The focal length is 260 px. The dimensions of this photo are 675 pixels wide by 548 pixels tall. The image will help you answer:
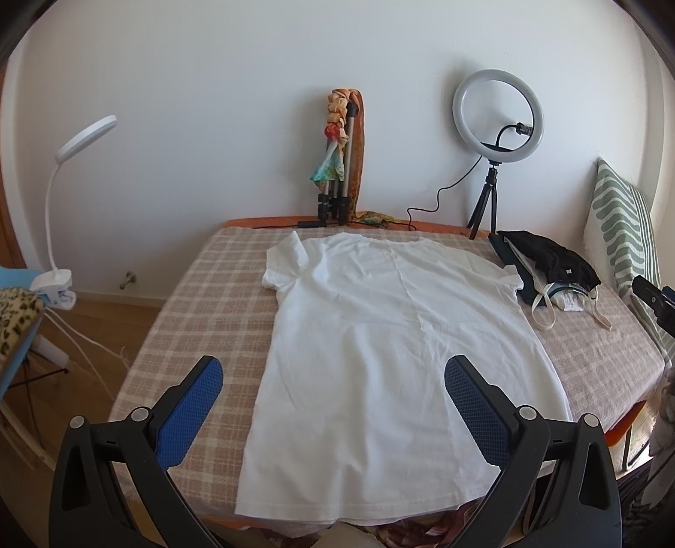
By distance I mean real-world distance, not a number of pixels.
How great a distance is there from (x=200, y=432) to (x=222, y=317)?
171mm

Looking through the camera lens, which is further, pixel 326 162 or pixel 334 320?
pixel 326 162

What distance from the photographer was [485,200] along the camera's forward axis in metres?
0.582

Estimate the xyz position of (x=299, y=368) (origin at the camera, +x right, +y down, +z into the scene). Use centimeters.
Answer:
(-4.2, 10.6, 28.2)

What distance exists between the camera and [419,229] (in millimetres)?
645

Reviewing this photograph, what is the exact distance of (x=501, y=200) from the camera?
2.152 feet

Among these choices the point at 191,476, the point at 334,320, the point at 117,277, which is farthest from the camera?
the point at 117,277

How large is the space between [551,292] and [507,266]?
0.112 m

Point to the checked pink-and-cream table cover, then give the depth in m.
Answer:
(202, 305), 0.366 m

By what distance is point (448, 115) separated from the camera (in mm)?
528

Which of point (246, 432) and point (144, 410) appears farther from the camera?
point (246, 432)

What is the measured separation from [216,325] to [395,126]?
0.566m

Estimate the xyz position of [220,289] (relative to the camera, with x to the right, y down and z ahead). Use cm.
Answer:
(-19.0, 2.4, 40.1)

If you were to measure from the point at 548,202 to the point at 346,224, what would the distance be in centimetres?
69.5

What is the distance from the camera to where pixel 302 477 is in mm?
181

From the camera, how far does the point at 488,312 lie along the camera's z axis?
37.0cm

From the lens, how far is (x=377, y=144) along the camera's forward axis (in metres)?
0.576

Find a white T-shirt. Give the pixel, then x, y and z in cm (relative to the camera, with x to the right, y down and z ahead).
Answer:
[374,347], at (4.5, 8.8, 30.8)

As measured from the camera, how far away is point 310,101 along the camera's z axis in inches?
20.09

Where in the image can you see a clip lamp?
[86, 139]
